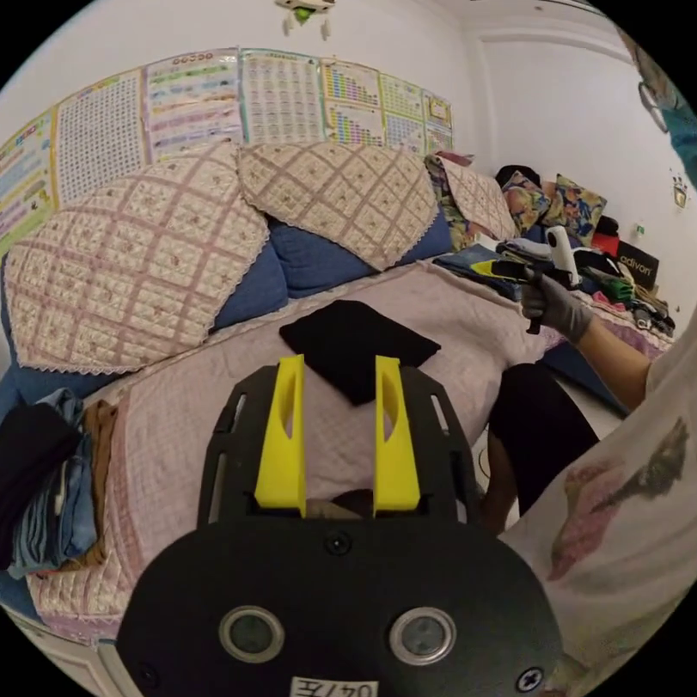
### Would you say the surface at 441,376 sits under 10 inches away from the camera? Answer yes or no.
no

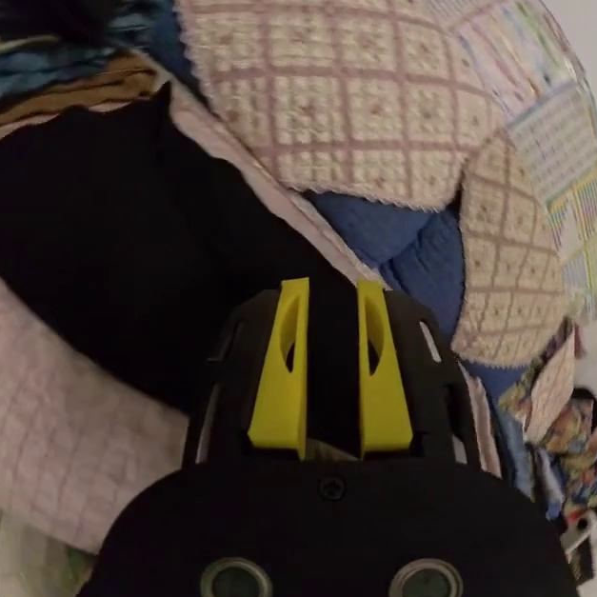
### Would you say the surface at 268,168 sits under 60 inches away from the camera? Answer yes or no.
yes

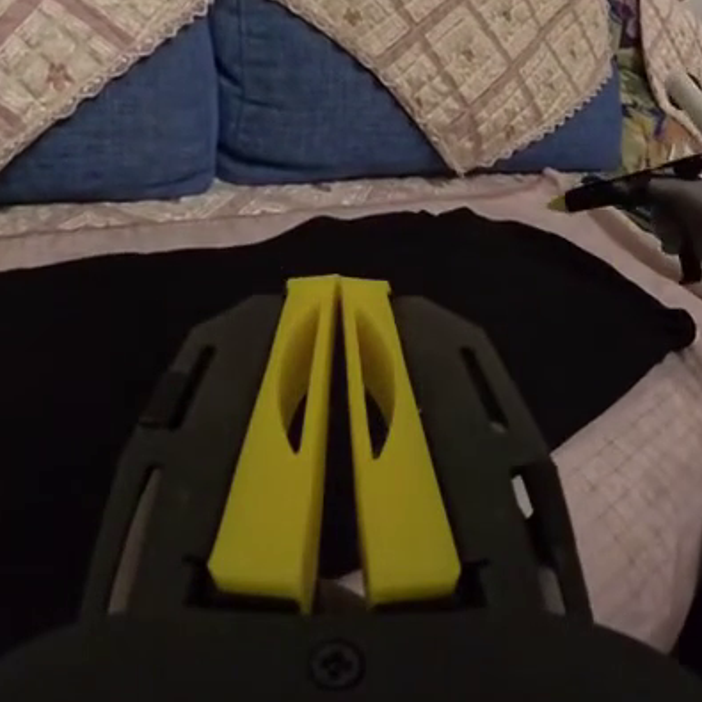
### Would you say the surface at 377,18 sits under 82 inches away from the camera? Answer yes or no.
yes

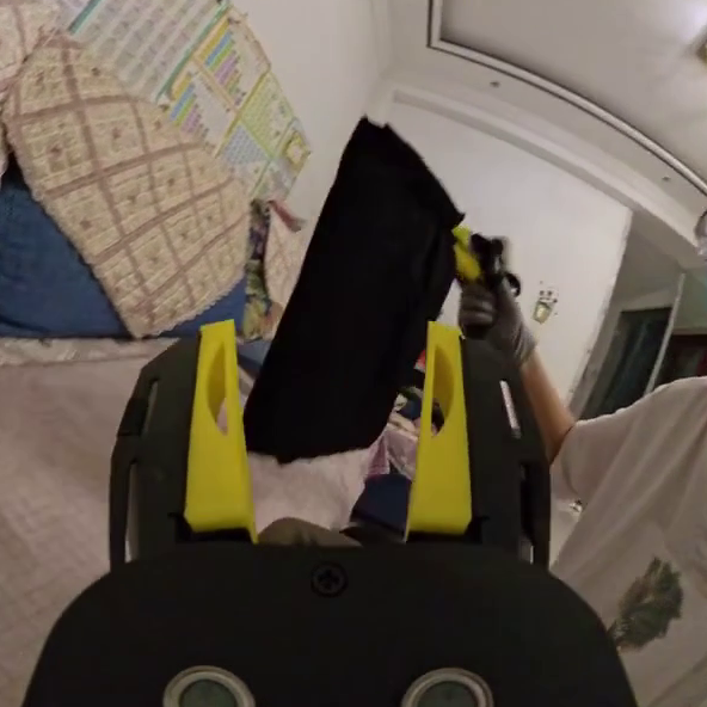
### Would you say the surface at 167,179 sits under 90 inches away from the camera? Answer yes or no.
yes

